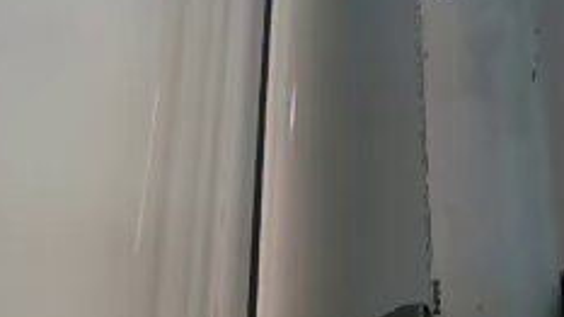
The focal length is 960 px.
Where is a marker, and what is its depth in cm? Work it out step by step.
Pixel: (487, 117)
Opposite edges: (429, 200), (549, 192)
Apparent size = √((549 - 429)² + (200 - 192)²) = 120 px
Real size ≈ 1.2 cm
Distance = focal length · real size / apparent size = 960 · 1.2 / 120 = 9.6 cm
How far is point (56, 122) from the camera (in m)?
0.128
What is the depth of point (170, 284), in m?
0.123
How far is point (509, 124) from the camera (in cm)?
10.1
